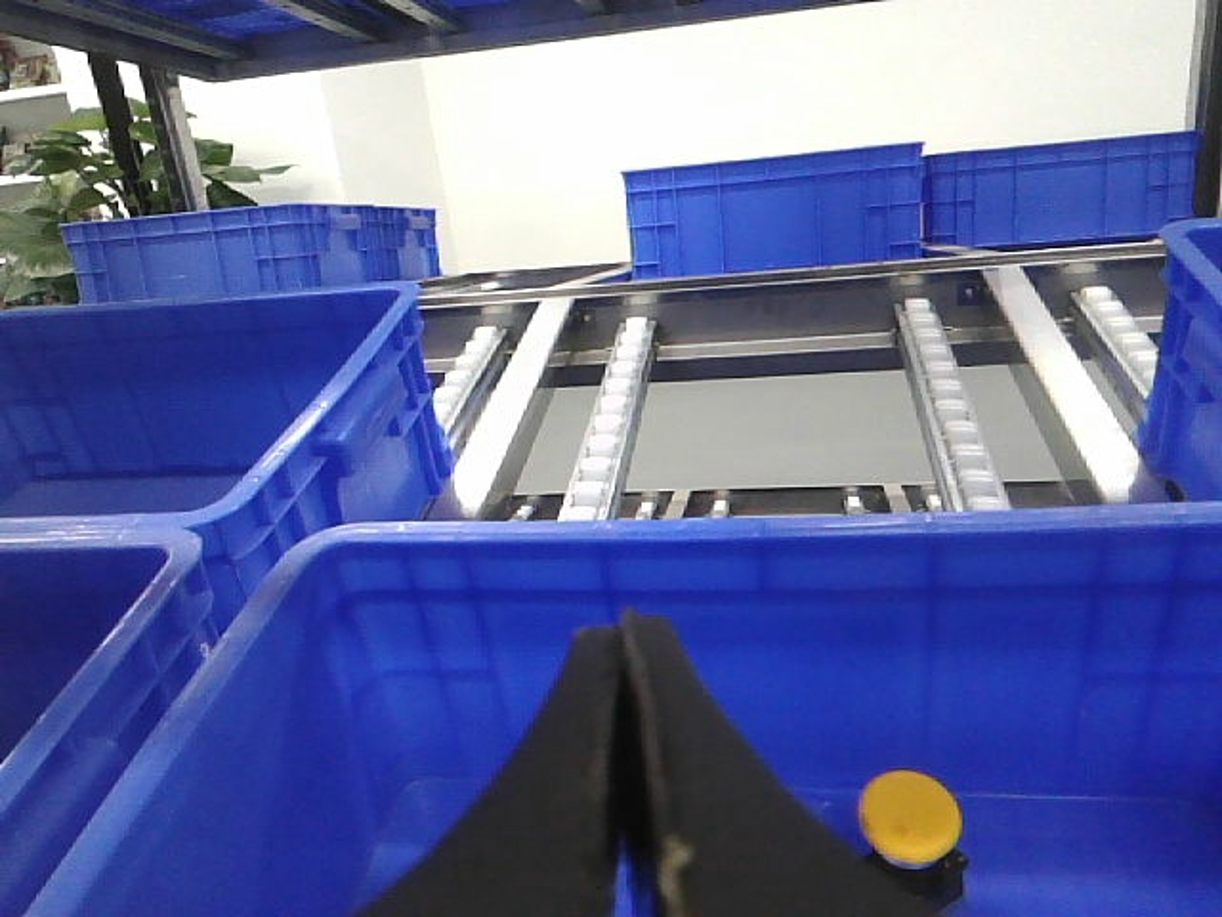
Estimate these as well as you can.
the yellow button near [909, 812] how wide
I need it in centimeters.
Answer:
3.7
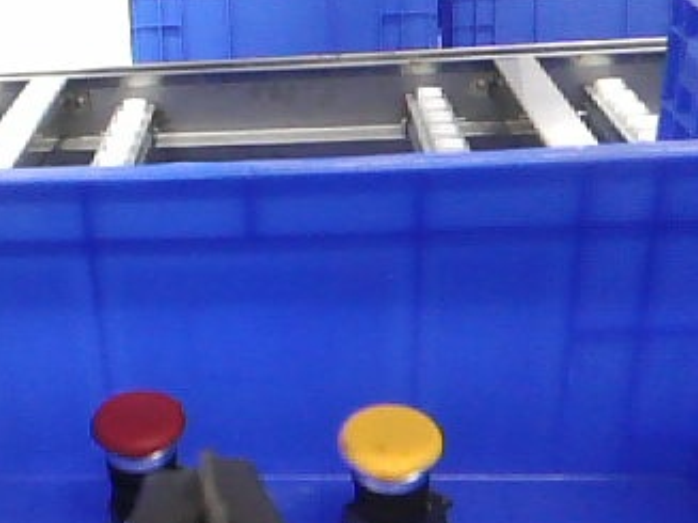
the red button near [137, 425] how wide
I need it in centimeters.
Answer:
3.6
